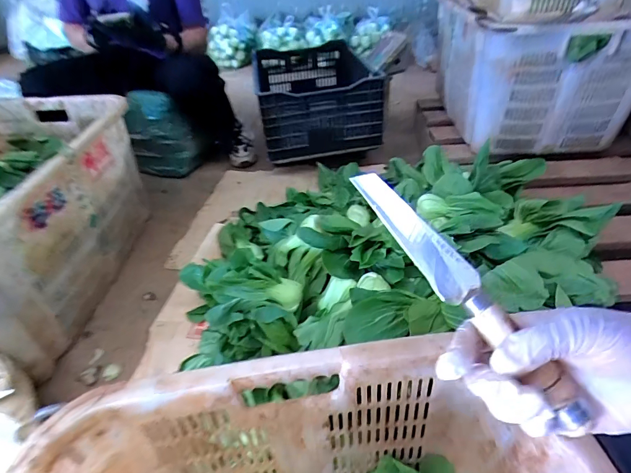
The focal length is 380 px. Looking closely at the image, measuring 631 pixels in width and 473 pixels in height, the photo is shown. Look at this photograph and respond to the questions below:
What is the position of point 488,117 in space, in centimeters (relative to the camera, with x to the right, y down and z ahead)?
(47.4, -32.4, 103.5)

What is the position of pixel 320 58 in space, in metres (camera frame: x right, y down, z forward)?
(0.020, -0.695, 1.480)

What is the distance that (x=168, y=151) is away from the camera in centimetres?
123.2

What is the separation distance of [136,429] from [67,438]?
5.9 centimetres

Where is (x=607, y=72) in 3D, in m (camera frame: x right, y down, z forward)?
(0.712, -0.402, 0.925)

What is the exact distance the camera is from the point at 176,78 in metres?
1.09

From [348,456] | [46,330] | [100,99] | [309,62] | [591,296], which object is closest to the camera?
[348,456]

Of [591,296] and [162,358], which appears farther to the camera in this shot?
[162,358]

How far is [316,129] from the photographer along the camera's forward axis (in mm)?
1146

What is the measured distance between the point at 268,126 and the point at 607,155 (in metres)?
0.97

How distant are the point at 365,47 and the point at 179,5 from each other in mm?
1342

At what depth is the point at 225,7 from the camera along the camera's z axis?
89.18 inches

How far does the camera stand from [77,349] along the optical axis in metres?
0.79

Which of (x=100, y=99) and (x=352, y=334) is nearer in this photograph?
(x=352, y=334)

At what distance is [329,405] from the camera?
407 millimetres

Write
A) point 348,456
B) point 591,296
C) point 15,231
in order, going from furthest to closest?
point 15,231, point 591,296, point 348,456

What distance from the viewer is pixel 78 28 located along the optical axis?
42.05 inches

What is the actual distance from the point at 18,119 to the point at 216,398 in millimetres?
1015

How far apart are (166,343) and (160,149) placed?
2.255 feet

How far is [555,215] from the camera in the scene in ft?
2.14

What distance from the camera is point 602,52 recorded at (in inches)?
34.97

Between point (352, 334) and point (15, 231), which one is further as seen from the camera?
point (15, 231)

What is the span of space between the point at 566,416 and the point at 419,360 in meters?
0.16
